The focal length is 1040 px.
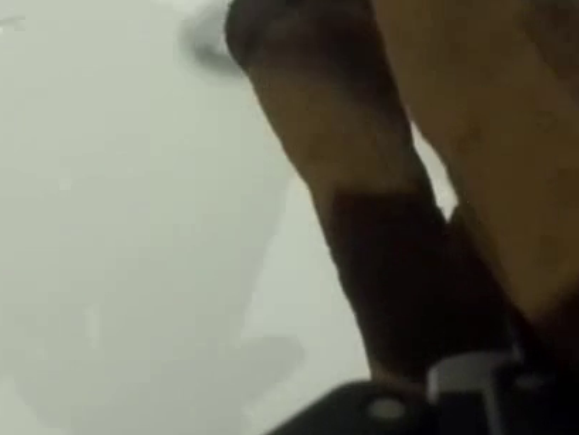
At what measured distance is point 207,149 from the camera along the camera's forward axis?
0.369 metres

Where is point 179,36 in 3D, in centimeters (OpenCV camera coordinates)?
(-3.6, -6.1, 35.0)

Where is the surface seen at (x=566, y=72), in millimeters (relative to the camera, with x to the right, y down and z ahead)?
(34, -18, 124)

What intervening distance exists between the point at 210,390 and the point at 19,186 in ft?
0.360

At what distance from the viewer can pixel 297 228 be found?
0.381 m

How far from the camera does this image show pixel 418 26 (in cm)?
13.4

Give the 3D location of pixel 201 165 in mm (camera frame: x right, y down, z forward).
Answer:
(-31, -19, 372)

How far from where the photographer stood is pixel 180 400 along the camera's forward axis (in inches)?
16.62

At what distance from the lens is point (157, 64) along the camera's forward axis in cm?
35.5

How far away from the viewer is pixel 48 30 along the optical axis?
1.154ft

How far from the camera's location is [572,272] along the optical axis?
120 millimetres

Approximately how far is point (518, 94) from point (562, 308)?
27mm

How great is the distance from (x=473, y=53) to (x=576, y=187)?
22 mm

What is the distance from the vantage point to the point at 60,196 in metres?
0.382

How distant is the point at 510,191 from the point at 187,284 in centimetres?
28.0

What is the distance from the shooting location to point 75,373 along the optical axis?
41.9cm
